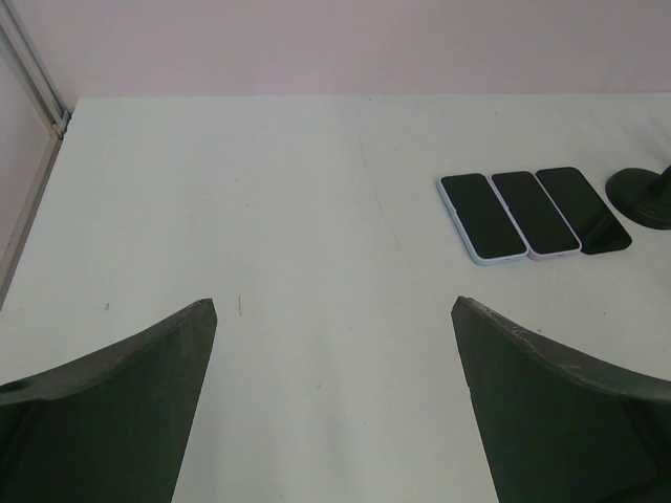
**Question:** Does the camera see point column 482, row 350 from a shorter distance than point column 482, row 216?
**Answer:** Yes

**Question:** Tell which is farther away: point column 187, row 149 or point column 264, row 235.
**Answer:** Point column 187, row 149

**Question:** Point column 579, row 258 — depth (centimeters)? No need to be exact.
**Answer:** 52 centimetres

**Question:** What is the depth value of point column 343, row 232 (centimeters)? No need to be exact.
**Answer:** 52 centimetres

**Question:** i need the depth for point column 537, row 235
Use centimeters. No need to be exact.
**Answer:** 53 centimetres

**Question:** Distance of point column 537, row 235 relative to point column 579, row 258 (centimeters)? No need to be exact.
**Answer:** 6 centimetres

